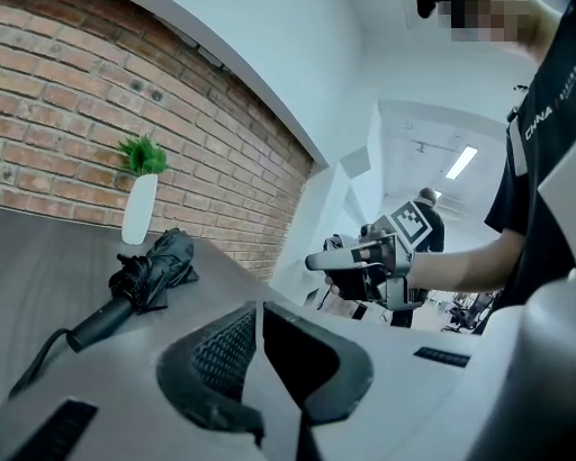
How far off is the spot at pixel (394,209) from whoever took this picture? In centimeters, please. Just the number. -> 23.6
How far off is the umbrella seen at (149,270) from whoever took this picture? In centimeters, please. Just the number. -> 21.0
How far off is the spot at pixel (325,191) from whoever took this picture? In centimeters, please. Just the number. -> 119.6
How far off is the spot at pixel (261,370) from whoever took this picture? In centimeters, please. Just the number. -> 21.1
